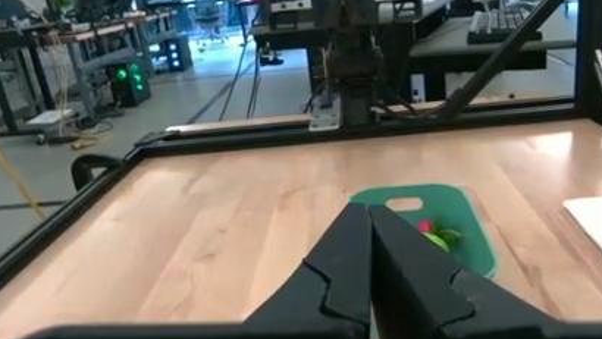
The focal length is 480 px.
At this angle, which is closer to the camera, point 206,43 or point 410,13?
point 410,13

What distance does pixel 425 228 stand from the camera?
1.400 ft

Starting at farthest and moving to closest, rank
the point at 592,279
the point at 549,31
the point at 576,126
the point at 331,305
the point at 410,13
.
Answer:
the point at 549,31, the point at 576,126, the point at 410,13, the point at 592,279, the point at 331,305

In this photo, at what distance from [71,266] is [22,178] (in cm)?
343.0

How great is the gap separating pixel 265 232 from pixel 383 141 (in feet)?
0.975

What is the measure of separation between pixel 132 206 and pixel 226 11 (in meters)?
5.093

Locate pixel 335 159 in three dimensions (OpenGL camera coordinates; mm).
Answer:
(51, 15, -692)

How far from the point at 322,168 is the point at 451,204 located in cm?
27.4

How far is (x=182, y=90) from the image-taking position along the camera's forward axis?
5.384 metres

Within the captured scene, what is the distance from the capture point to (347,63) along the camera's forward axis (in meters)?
0.711

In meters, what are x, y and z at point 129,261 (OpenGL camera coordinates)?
(-0.175, -0.095, -0.503)

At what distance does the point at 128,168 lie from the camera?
0.760m

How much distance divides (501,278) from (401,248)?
35.1 cm

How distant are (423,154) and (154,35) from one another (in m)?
5.177

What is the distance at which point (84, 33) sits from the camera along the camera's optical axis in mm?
4648

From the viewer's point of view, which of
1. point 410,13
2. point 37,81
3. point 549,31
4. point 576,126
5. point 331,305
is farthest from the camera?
point 37,81

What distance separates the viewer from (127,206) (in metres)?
0.638

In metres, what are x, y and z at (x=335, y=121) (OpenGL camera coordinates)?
(0.059, 0.081, -0.789)

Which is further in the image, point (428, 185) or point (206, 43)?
point (206, 43)

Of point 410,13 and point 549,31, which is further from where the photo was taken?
point 549,31

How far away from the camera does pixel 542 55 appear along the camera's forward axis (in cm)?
99.2

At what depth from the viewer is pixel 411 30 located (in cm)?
109.4

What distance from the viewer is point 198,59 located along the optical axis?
555.8cm
